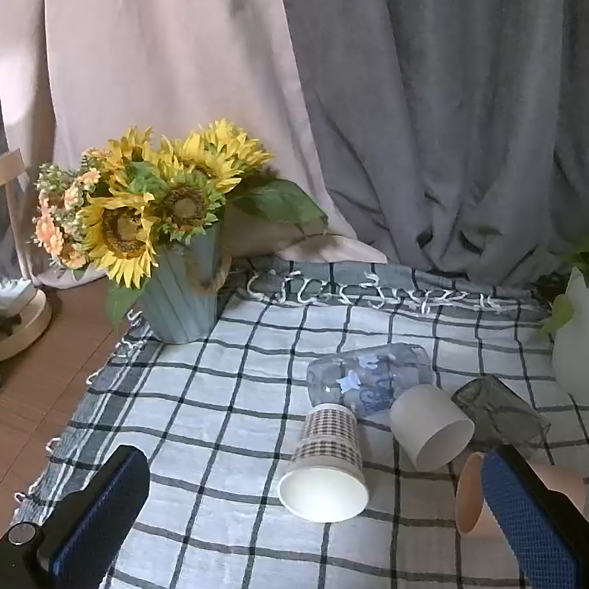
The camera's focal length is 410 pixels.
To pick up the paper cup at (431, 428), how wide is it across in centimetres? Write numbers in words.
six centimetres
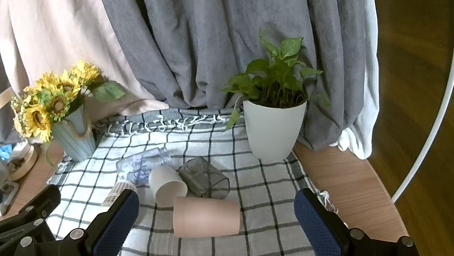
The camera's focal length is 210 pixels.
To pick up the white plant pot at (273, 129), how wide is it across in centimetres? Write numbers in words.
twelve centimetres
